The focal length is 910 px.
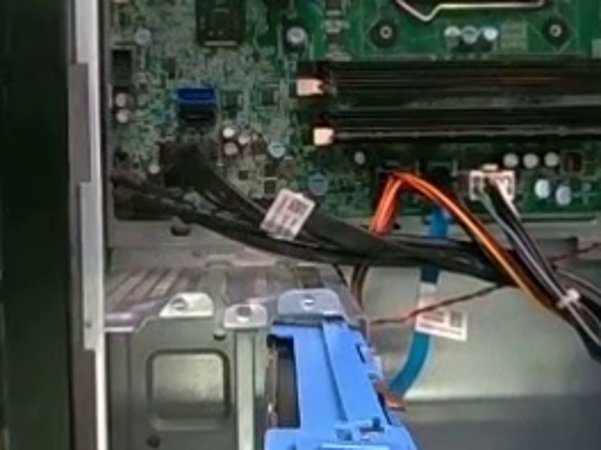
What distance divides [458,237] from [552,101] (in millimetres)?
79

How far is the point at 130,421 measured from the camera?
0.406m

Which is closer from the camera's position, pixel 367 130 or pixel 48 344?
pixel 48 344

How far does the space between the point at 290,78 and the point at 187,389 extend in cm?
14.6

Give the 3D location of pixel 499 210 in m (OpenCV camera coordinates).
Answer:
(0.078, -0.006, 0.356)

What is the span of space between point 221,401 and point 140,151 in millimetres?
118

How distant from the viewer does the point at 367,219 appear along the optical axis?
391 millimetres

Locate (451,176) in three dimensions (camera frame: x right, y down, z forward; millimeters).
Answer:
(64, -21, 381)

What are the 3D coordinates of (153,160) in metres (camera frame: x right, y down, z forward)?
(-0.063, -0.028, 0.383)

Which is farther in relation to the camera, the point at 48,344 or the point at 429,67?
the point at 429,67

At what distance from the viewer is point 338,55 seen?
386 mm

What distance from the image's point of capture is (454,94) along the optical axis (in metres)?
0.384

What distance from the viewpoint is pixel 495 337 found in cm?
41.9

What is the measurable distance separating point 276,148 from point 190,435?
135 millimetres

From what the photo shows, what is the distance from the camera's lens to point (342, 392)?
172 millimetres

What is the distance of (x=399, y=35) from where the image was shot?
0.388 metres

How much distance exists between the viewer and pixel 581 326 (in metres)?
0.341

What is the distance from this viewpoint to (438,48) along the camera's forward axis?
1.277ft

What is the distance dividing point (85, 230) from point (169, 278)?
4.48 inches

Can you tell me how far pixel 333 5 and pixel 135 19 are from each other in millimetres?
85
